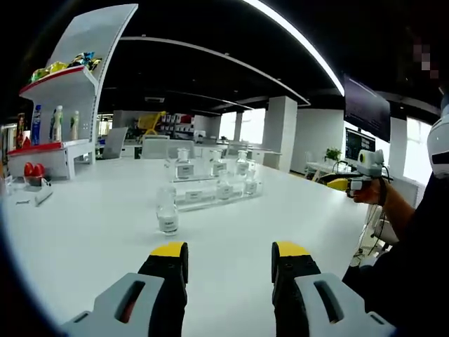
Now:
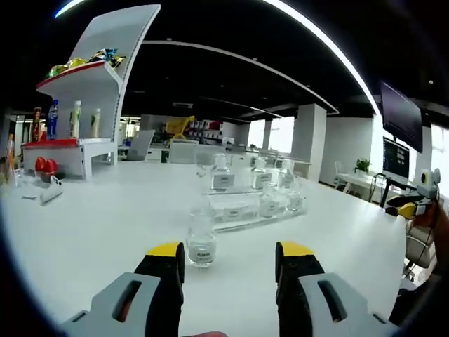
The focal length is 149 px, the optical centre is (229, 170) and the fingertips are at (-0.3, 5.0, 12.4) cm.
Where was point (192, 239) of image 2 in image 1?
[161, 212]
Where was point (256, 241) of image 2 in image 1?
[213, 217]
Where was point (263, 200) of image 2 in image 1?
[219, 185]
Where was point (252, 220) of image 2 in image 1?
[211, 202]
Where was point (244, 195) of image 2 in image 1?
[203, 182]
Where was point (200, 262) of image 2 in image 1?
[168, 230]
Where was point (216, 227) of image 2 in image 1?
[179, 207]
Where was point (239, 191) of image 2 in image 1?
[198, 178]
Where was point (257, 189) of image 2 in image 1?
[214, 176]
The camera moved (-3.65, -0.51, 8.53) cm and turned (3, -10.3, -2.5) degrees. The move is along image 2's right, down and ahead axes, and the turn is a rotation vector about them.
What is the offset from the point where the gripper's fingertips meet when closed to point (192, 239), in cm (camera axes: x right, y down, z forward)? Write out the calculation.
In image 1: (161, 212)
Lens distortion: small
Without the rotation = (161, 212) rotated by (-3, 10.3, 2.5) degrees = (189, 215)
Disparity in y = 215 - 239 = -24 px
Pixels from centre = 215 - 170 = 45 px
Depth = (focal length * move down - pixels from centre * move ahead) / disparity = (149 * (-0.51) - 45 * 8.53) / (-24) = (-75.99 - 383.85) / (-24) = -459.84 / (-24) = 19.2 cm
Right of the camera ≈ -5.3 cm
Down from the camera ≈ 9.9 cm
Offset = (right, down, depth) - fingertips = (-5.3, 9.9, 19.2) - (-0.3, 5.0, 12.4) = (-5.0, 4.9, 6.8) cm
If I closed now, would that point be between the fingertips? no
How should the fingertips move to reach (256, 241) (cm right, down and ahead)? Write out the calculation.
In image 1: (213, 217)
Lens distortion: too large to triangulate
Depth by eye ≈ 26.9 cm
Right of the camera ≈ 5.4 cm
Down from the camera ≈ 14.2 cm
Offset = (right, down, depth) - fingertips = (5.4, 14.2, 26.9) - (-0.3, 5.0, 12.4) = (5.7, 9.2, 14.5) cm
If I closed now, would that point be between the fingertips? no
